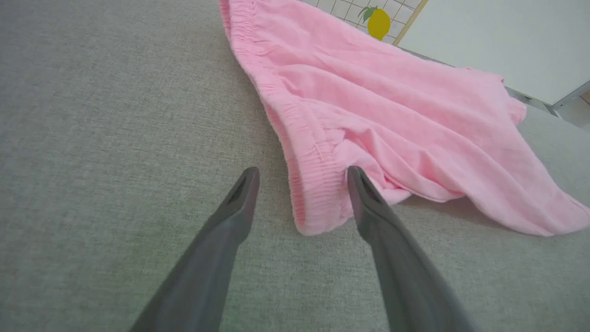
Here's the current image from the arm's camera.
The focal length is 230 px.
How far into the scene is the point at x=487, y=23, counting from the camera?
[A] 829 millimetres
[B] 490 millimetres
A
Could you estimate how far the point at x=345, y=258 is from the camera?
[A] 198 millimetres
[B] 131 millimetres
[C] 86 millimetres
B
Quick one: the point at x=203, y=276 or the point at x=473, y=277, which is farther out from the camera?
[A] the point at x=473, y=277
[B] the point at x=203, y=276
A
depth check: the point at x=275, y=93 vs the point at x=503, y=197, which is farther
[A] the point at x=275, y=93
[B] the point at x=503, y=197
B
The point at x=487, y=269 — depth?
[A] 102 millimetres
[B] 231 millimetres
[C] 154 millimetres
C
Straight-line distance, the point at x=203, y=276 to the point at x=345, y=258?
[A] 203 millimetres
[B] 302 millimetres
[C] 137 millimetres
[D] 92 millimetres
D
